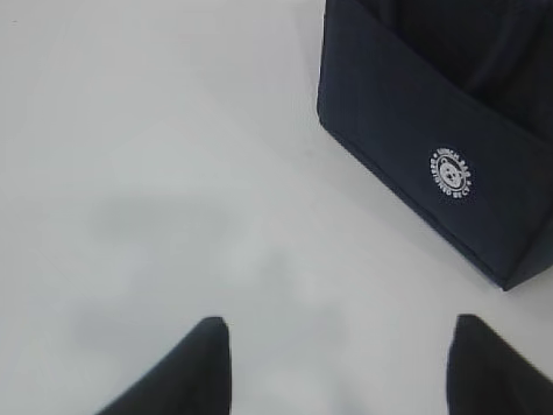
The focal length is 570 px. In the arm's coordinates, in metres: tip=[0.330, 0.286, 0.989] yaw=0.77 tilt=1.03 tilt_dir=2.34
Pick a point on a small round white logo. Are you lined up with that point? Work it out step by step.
Small round white logo: at (453, 169)
Where the gripper would land if lowered vertically: below the image
Error right in the image ≈ 0.076 m
Error up in the image ≈ 0.191 m
Image right, in the arm's axes = (cos(yaw), sin(yaw)) = (cos(0.77), sin(0.77)) = (0.718, 0.696)
Image up, in the arm's axes = (-sin(yaw), cos(yaw)) = (-0.696, 0.718)
Move = error right * image right + error up * image up = 0.076 * (0.718, 0.696) + 0.191 * (-0.696, 0.718) = (-0.078, 0.190) m
Target = tip + move = (0.330, 0.286) + (-0.078, 0.190) = (0.252, 0.476) m
Length of the move = sqrt((-0.078)^2 + 0.190^2) = 0.205 m
Lined up (within 0.02 m)? 0.205 >= 0.02, so no
